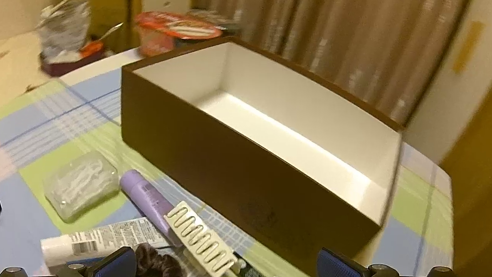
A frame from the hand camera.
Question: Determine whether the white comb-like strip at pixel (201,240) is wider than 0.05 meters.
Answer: no

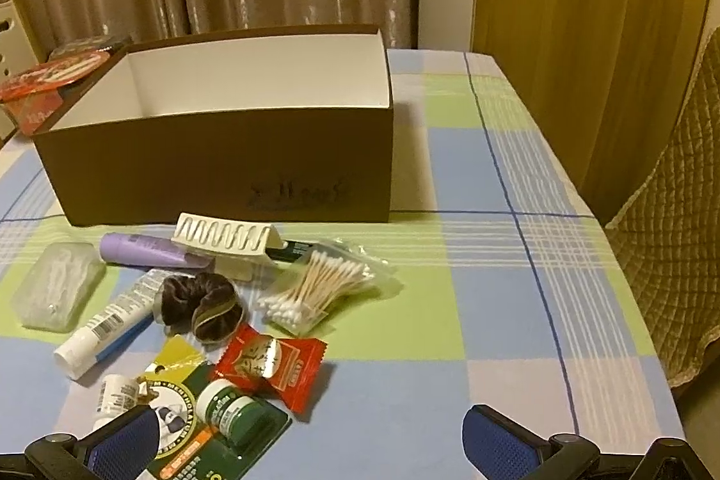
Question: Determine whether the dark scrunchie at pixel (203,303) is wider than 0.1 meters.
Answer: no

